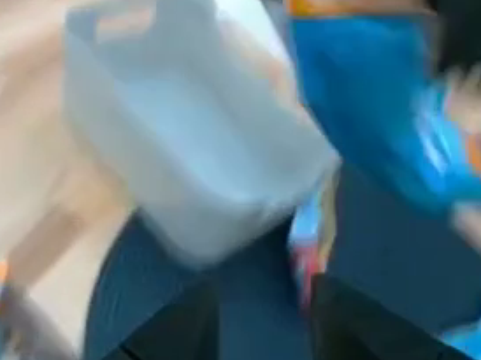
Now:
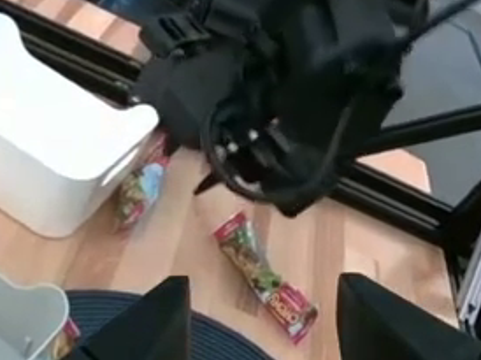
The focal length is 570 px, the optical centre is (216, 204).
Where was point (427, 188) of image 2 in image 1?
out of view
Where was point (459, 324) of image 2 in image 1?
out of view
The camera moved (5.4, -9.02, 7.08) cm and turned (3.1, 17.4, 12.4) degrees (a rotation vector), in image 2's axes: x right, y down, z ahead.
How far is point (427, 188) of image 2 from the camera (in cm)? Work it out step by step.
Same point in image 1: out of view, so can't triangulate
Depth by eye: about 77.3 cm
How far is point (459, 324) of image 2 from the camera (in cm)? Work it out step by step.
Same point in image 1: out of view, so can't triangulate
Depth by eye: about 62.2 cm
